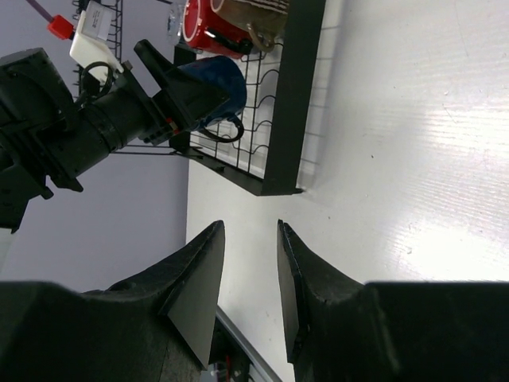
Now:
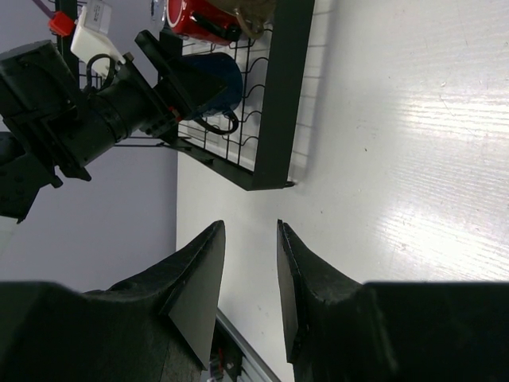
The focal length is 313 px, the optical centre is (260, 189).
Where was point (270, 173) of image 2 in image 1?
[279, 179]
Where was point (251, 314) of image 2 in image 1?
[259, 321]
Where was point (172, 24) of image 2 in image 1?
[188, 38]
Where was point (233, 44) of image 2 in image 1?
[245, 57]
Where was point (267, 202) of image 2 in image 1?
[276, 209]
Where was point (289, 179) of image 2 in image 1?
[297, 186]
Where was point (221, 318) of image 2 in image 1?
[228, 325]
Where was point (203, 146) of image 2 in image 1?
[214, 154]
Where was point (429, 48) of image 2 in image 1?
[431, 59]
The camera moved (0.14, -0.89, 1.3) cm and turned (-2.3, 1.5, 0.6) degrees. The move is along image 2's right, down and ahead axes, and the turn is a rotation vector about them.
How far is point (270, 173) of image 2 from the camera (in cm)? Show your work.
Match in image 1: (279, 179)
Lens distortion: small
With the camera's turn undone = (279, 179) rotated by (2.3, -1.5, -0.6) degrees = (271, 166)
Shift in y = 166 − 173 = -7 px, too small to triangulate
Depth ≈ 37.2 cm
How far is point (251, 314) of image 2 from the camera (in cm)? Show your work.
Match in image 1: (259, 321)
Lens distortion: small
With the camera's turn undone = (259, 321) rotated by (2.3, -1.5, -0.6) degrees = (252, 307)
Shift in y = 307 − 314 = -7 px, too small to triangulate
Depth ≈ 52.7 cm
